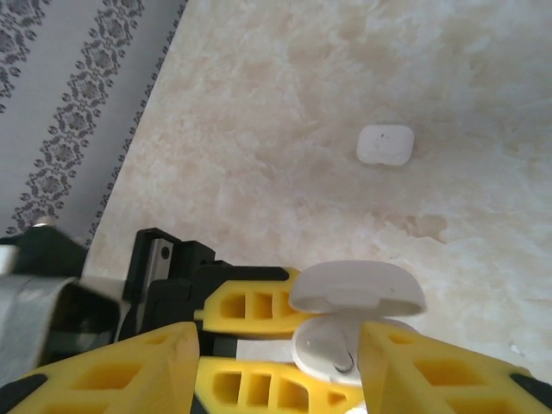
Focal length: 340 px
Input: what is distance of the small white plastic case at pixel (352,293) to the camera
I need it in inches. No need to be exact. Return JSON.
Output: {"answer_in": 4}
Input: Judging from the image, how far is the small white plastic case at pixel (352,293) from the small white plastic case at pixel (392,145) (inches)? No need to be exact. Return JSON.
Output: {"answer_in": 11}
